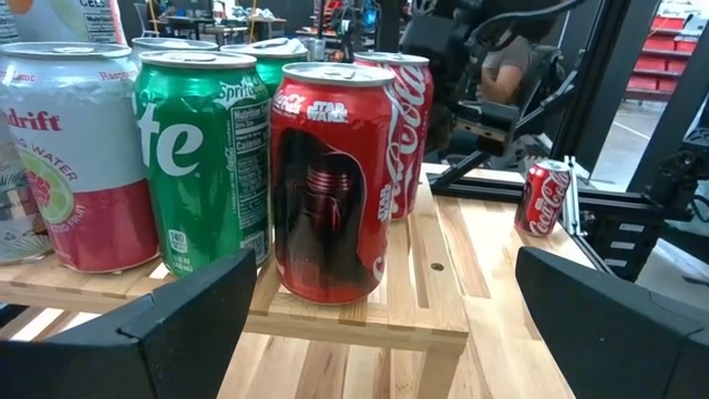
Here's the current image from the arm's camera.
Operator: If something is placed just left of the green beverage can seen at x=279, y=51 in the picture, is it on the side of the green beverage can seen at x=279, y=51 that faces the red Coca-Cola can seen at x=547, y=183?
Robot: No.
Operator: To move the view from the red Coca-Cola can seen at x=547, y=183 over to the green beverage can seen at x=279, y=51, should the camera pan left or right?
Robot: Left.
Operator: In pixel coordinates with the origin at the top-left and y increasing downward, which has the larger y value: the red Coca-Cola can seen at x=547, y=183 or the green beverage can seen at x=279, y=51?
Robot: The red Coca-Cola can.
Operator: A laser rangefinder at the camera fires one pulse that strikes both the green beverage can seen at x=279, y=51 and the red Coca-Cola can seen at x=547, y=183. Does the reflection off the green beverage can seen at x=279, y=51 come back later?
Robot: No.
